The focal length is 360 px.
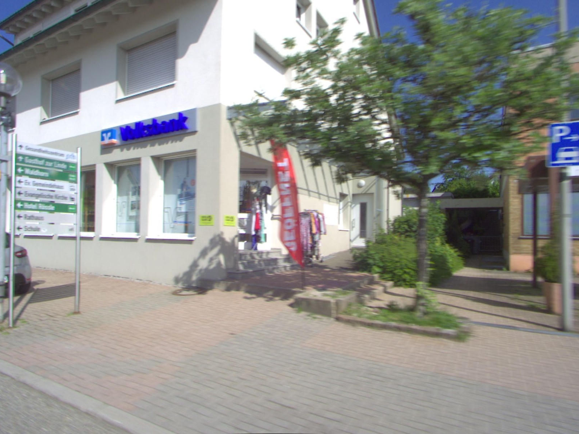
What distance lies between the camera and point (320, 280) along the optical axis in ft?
26.1

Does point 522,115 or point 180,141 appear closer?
point 522,115

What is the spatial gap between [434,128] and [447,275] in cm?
732

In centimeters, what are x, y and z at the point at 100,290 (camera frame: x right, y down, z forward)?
(-417, 156, 759)

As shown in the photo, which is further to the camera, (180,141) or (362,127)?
(180,141)

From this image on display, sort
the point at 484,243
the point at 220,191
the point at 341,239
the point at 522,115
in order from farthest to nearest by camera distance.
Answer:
the point at 484,243 > the point at 341,239 > the point at 220,191 > the point at 522,115

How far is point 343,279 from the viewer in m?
8.17

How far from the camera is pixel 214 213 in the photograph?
7656 mm

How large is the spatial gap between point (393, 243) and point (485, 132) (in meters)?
6.36

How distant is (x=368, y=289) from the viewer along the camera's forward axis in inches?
308

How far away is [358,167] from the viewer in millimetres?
5597

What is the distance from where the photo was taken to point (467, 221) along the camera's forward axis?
87.4 feet

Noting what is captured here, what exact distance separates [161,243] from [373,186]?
9424mm

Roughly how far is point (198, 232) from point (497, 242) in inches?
891

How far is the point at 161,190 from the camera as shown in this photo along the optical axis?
901cm

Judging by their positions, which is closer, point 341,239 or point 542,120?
point 542,120

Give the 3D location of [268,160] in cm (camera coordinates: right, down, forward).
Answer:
(-57, -143, 932)

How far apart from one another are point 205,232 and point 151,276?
2008 mm

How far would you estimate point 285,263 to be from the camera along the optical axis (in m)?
10.0

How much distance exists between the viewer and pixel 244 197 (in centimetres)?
1289

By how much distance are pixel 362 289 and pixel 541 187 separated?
4513 millimetres

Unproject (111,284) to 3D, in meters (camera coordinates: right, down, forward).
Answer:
(-4.28, 1.55, 8.28)

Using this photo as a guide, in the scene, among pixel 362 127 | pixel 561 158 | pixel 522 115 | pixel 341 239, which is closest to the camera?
pixel 362 127
